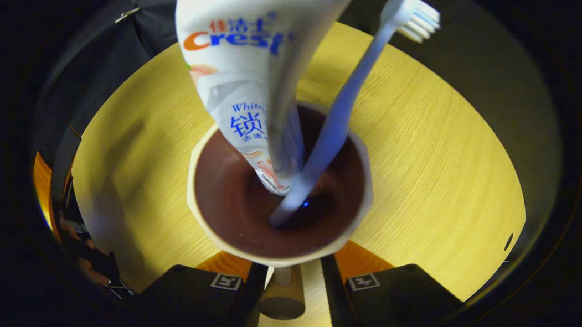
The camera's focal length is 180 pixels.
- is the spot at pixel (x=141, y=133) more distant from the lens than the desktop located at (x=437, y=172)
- yep
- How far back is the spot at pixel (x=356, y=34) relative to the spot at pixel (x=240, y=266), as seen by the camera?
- 15.5 centimeters
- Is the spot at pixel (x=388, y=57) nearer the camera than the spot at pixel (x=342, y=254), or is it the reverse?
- the spot at pixel (x=342, y=254)
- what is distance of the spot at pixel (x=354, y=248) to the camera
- 9.7 centimeters
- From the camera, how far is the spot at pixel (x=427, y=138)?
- 17.6 centimeters
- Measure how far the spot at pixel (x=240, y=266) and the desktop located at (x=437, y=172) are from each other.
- 22.8 centimeters
